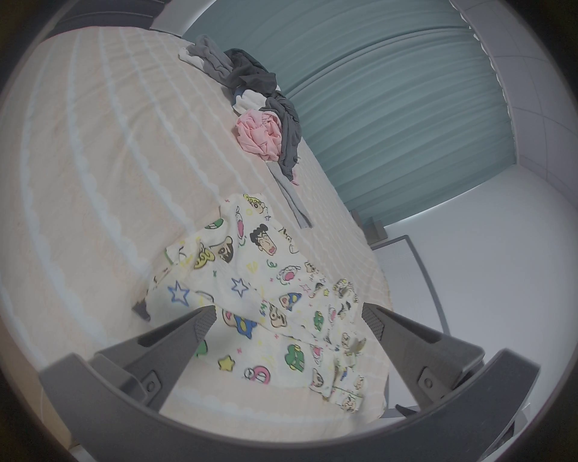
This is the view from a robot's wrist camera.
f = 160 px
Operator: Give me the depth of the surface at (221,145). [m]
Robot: Around 0.295 meters.
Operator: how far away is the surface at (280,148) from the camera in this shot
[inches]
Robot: Maybe 16.7 inches.
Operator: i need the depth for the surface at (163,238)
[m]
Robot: Approximately 0.150 meters.
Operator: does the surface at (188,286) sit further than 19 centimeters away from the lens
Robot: no
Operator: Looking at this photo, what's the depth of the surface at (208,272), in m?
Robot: Around 0.149 meters.
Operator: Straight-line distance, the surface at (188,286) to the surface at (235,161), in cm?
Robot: It comes to 27.4 centimeters.
